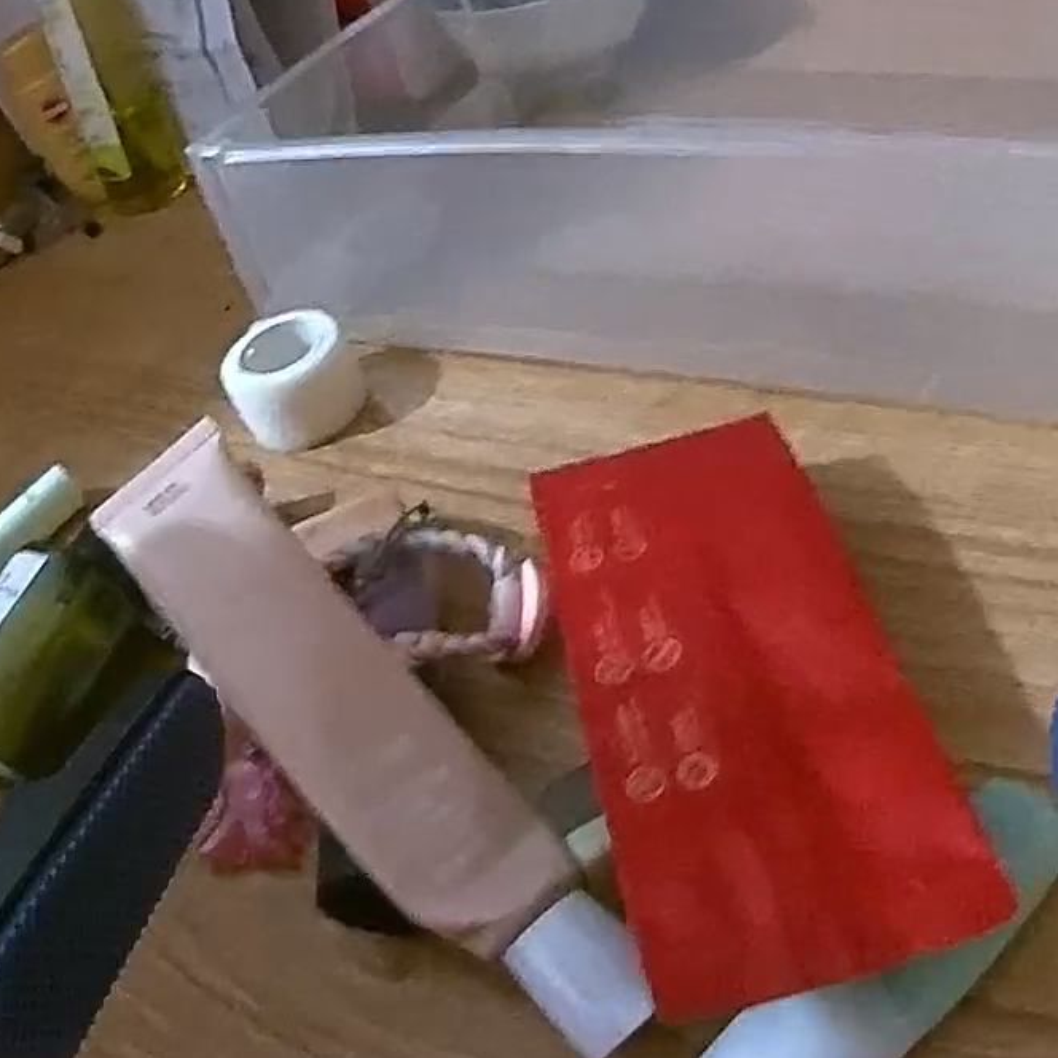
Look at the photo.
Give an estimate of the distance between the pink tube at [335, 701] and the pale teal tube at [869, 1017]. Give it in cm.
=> ~10.3 cm
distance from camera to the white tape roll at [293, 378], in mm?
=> That's 262 mm.
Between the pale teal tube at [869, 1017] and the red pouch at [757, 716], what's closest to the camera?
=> That would be the pale teal tube.
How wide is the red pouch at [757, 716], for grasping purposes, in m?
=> Approximately 0.054 m.
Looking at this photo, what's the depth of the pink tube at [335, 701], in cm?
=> Somewhere near 16.0 cm.
